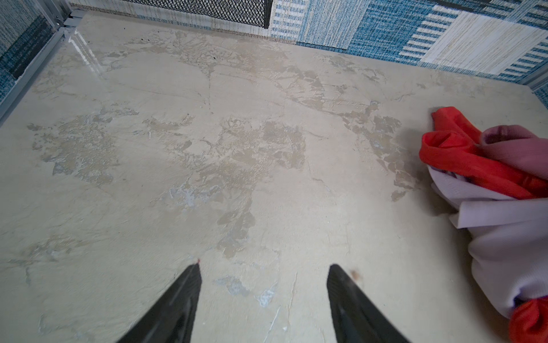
Question: What's the distance between the gripper's fingertips and the pale lilac cloth at column 489, row 209?
(1) 12.8in (2) 3.4in (3) 24.7in (4) 6.6in
Answer: (1) 12.8in

Question: What's the distance between the gripper's fingertips and the red cloth at column 451, row 151?
(1) 24.8in (2) 6.7in (3) 12.9in
Answer: (3) 12.9in

